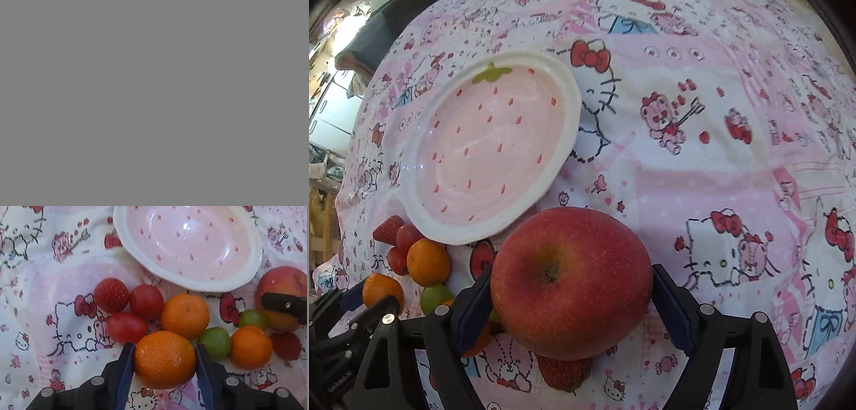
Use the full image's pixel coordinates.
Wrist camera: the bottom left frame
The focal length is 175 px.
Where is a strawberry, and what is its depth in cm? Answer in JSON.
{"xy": [110, 295], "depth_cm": 14.2}
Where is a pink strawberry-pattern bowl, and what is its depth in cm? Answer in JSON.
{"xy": [187, 235], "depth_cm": 21.6}
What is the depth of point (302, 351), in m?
0.18
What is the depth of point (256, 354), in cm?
13.0
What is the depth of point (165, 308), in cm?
15.4
